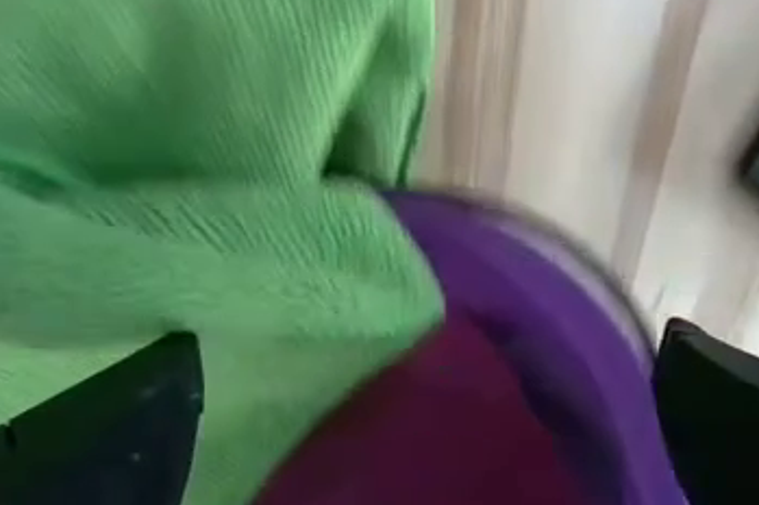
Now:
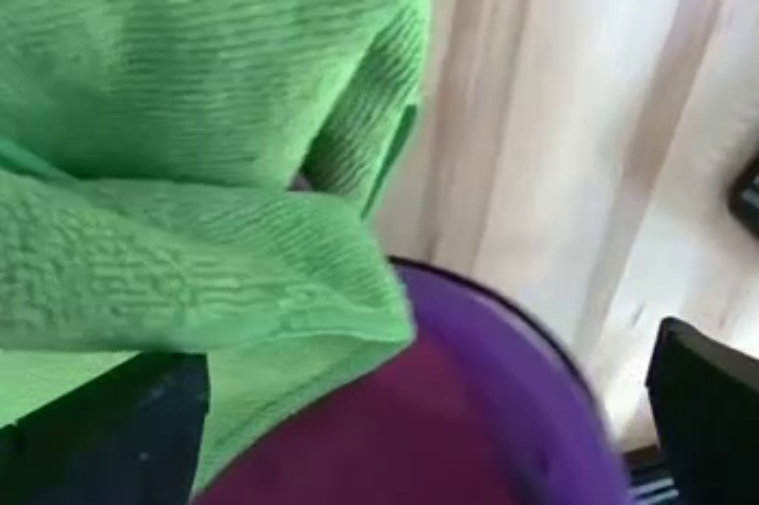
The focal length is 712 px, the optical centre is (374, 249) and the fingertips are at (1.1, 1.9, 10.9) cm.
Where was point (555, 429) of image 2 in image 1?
[606, 399]
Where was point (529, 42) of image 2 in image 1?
[528, 45]
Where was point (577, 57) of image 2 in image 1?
[575, 62]
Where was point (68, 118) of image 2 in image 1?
[100, 128]
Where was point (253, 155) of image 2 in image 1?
[276, 148]
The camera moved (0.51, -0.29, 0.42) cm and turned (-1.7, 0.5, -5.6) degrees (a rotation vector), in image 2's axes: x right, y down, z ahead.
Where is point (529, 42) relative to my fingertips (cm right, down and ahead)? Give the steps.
Match in image 1: (528, 45)
Lens distortion: small
With the camera's turn undone = (528, 45) rotated by (1.7, -0.5, 5.6) degrees = (543, 38)
Parallax in x = 543 - 529 = 14 px
Pixels from centre = 543 - 374 = 169 px
Depth = (focal length × move right - pixels from centre × move ahead) / parallax = (712 × 0.51 - 169 × 0.42) / 14 = (363.12 - 70.98) / 14 = 292.14 / 14 = 20.9 cm
Right of the camera = (x - centre x) × depth / focal length = (529 - 374) × 20.9 / 712 = 4.5 cm
Down from the camera = (y - centre y) × depth / focal length = (42 - 249) × 20.9 / 712 = -6.1 cm
Offset = (right, down, depth) - fingertips = (4.5, -6.1, 20.9) - (1.1, 1.9, 10.9) = (3.4, -8.0, 10.0) cm
Is that point where the fingertips would close? no
